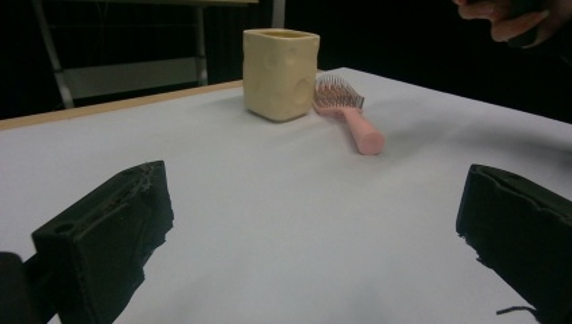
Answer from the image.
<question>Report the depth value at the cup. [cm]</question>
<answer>approx. 36.4 cm</answer>
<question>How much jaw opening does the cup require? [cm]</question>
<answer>approx. 9.7 cm</answer>
